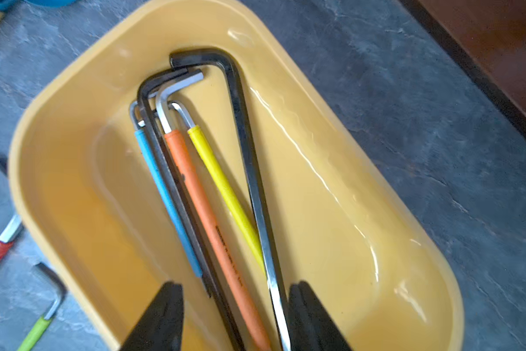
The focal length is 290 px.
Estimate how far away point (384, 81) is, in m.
0.221
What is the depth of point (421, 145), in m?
0.219
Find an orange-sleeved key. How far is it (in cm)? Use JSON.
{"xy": [197, 193], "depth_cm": 20.5}
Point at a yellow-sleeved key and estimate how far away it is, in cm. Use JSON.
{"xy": [222, 187], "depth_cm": 21.1}
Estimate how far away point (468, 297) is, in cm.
21.5
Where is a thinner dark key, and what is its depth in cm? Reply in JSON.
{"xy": [232, 330], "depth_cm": 20.6}
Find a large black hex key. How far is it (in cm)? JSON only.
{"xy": [249, 169], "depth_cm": 20.7}
